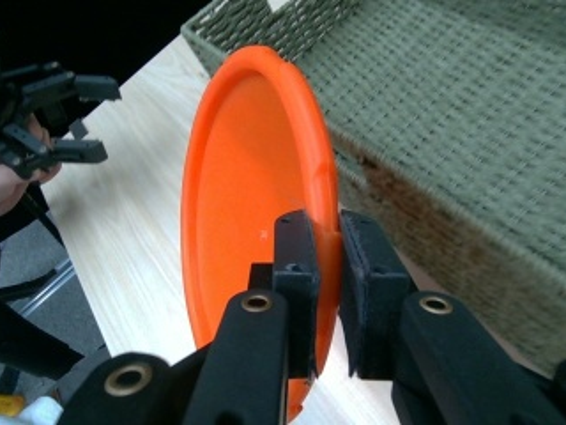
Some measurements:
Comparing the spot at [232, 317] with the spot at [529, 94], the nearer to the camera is the spot at [232, 317].
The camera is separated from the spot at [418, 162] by 12.8 inches.
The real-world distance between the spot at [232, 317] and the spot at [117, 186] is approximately 17.6 inches.
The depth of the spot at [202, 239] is 9.2 inches.
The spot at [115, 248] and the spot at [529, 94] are 16.7 inches apart.
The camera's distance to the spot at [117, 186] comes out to 18.3 inches.
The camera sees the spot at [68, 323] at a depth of 52.1 inches.
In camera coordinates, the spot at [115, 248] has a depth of 16.5 inches.
